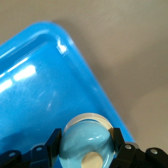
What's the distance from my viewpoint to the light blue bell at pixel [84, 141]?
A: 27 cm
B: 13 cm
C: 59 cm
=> B
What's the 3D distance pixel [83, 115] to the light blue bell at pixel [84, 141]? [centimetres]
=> 3 cm
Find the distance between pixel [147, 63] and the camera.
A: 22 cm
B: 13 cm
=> A
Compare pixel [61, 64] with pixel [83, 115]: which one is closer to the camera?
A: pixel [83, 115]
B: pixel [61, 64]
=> A
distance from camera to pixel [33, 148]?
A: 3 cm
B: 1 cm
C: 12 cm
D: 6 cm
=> C
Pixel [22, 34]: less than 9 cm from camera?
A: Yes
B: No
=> B
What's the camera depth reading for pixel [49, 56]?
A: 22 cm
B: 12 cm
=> A
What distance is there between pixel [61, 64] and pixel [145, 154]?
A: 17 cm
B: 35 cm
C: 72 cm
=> A
